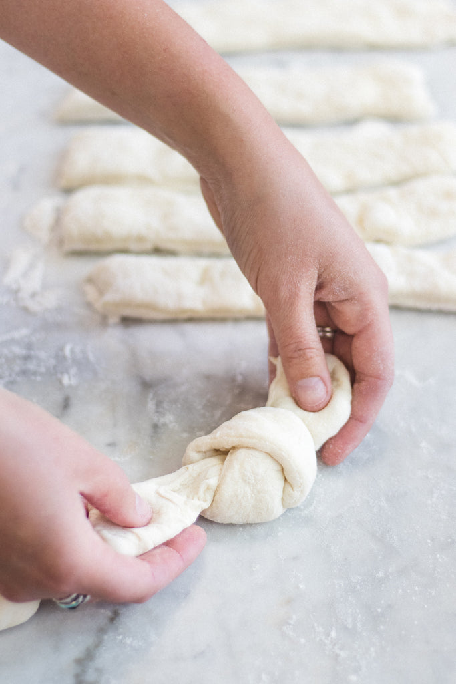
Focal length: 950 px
Out of point column 201, row 287 and the dough @ column 308, row 94, the one further from the camera is the dough @ column 308, row 94.
The dough rope @ column 240, row 467 and the dough @ column 308, row 94 are 12.6 in apart.
The range from the camera to the dough rope @ column 240, row 467 is 15.5 in.
From the viewpoint of this photo, point column 285, row 579 is 15.3 in away.
The distance between the camera and point column 345, row 381 comes out to 16.8 in.
The distance from the camera to point column 444, row 62 is 26.6 in.
Point column 345, row 381 and point column 444, row 62 are 13.7 in apart.
